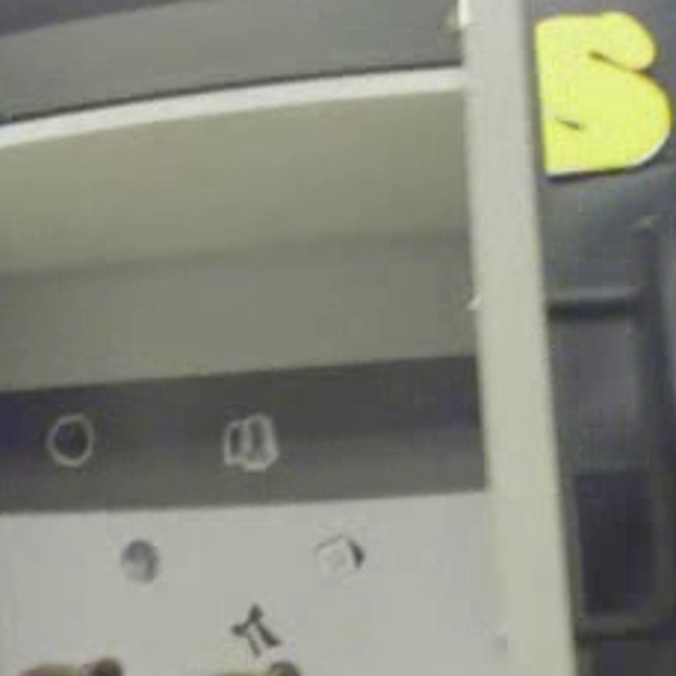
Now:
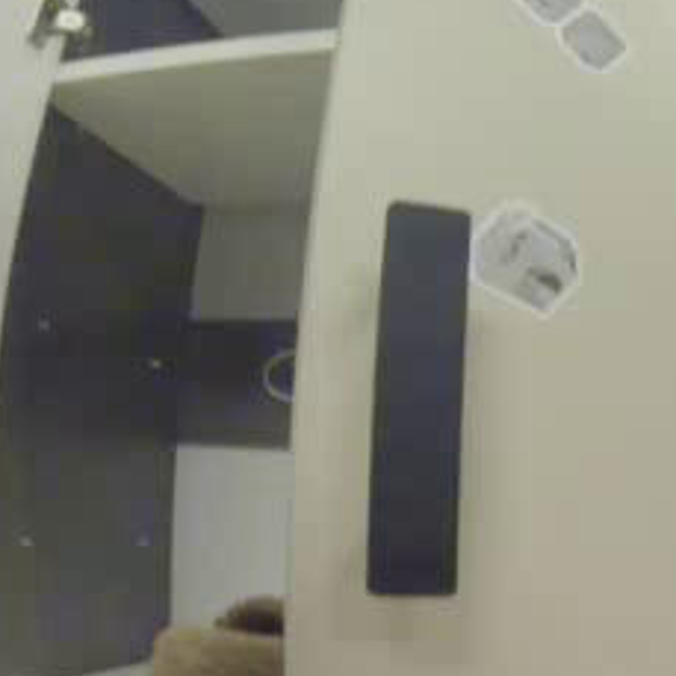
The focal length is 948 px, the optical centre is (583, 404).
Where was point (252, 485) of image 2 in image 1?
[54, 550]
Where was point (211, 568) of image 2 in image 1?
[23, 632]
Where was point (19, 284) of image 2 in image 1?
out of view
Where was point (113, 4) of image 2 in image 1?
out of view
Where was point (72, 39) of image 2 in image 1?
out of view
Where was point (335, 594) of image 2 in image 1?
moved
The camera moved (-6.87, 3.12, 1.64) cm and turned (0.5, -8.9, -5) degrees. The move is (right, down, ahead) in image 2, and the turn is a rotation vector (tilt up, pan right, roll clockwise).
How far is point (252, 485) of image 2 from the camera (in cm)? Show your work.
Same point in image 1: (54, 550)
Lens distortion: too large to triangulate
Estimated depth ≈ 68.0 cm
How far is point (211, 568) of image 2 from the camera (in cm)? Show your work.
Same point in image 1: (23, 632)
Lens distortion: too large to triangulate
Estimated depth ≈ 67.4 cm
